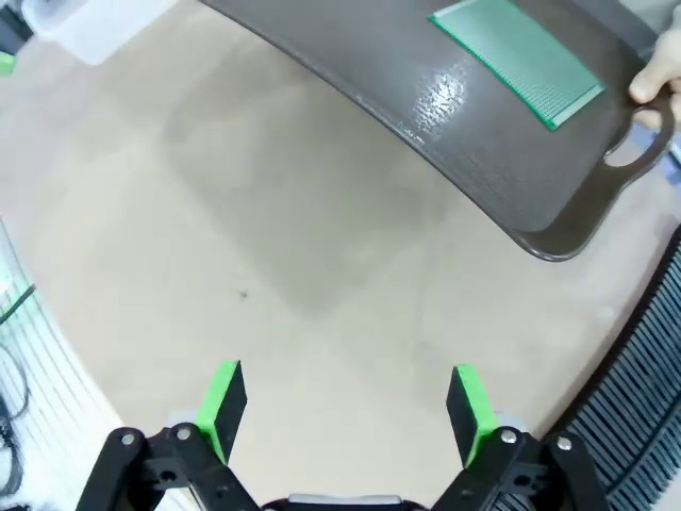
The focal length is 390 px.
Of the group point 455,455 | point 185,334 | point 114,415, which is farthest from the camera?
point 114,415

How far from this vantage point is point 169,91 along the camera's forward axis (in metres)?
0.359

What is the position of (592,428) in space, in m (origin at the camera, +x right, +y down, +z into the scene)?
(0.223, 0.144, 0.263)

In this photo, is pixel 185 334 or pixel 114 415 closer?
pixel 185 334

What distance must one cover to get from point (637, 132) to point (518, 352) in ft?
0.981

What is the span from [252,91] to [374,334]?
265 millimetres

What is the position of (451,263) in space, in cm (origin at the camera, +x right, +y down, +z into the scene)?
(9.4, -0.2, 31.5)

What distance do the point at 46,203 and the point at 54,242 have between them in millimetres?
54

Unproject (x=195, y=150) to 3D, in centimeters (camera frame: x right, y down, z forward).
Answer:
(-14.3, -11.3, 34.5)

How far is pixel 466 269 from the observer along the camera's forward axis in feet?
1.027

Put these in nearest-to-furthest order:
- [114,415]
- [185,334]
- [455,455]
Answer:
1. [455,455]
2. [185,334]
3. [114,415]

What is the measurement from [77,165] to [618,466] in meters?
0.650

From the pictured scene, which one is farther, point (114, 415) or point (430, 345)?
point (114, 415)

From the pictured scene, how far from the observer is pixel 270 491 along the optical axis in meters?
0.290

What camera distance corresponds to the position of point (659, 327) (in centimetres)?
27.1

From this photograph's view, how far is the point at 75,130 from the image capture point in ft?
1.185

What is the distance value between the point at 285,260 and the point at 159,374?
159 millimetres

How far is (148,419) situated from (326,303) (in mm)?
203

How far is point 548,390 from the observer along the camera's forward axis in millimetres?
291

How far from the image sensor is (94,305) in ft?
1.072

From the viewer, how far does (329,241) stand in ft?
1.060

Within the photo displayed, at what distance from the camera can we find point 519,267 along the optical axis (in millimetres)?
311
